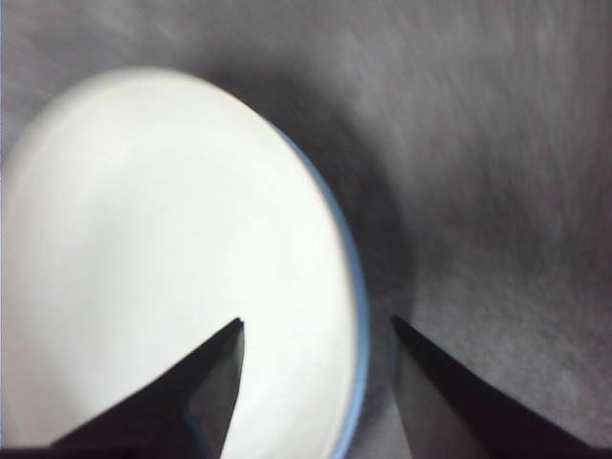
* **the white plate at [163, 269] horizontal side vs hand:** Left.
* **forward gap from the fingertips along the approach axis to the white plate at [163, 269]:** 9 cm.
